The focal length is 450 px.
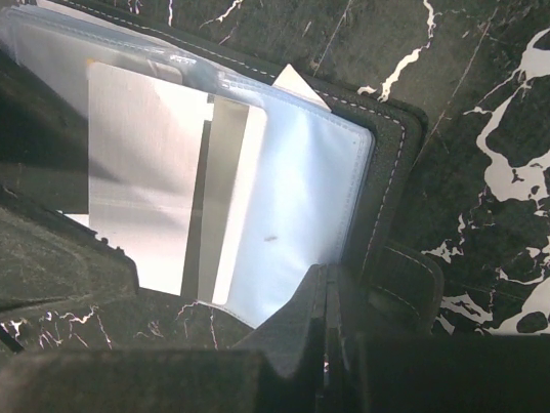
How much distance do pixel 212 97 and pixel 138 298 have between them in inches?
5.21

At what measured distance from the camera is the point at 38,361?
3.5 cm

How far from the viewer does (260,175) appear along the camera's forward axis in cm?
14.7

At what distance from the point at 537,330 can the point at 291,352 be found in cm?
8.9

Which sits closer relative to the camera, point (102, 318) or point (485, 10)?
point (485, 10)

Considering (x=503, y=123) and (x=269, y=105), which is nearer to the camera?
(x=503, y=123)

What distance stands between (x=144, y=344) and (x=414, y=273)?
169 mm

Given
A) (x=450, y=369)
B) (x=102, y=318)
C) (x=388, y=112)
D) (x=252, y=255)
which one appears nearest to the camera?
(x=450, y=369)

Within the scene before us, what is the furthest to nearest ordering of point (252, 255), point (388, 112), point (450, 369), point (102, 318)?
point (102, 318)
point (252, 255)
point (388, 112)
point (450, 369)

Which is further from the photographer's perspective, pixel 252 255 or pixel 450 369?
pixel 252 255

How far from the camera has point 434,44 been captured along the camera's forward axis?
0.11 meters

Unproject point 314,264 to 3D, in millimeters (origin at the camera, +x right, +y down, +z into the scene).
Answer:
(13, 18, 139)

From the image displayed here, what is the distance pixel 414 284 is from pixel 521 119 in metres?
0.06

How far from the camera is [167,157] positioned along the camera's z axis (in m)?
0.15

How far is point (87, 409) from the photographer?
32 millimetres

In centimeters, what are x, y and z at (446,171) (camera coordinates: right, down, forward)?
(4.8, -1.0, 11.9)

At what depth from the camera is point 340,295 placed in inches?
4.22

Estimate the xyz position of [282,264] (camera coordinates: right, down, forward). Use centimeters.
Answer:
(0.3, 2.0, 15.5)

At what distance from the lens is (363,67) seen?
0.12 m

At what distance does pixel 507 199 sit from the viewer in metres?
0.11

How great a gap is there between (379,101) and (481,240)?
0.05m

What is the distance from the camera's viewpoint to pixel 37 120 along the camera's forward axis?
0.491ft

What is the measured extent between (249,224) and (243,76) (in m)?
0.05
